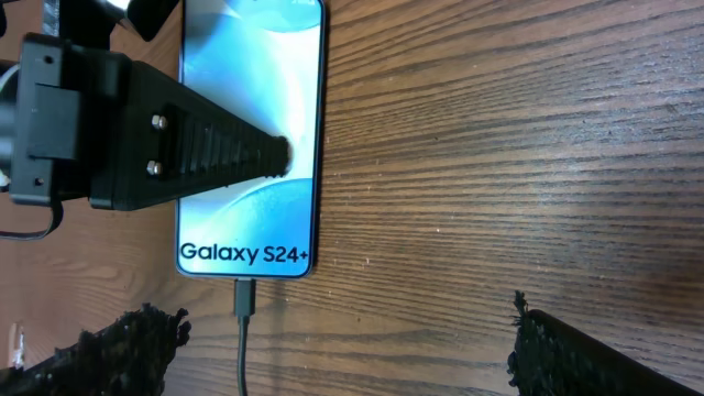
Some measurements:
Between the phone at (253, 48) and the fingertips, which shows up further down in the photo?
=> the fingertips
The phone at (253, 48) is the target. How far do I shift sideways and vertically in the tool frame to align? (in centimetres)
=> 5.4 centimetres to the left / 6.4 centimetres up
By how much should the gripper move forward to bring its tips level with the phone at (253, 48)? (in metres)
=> 0.141 metres
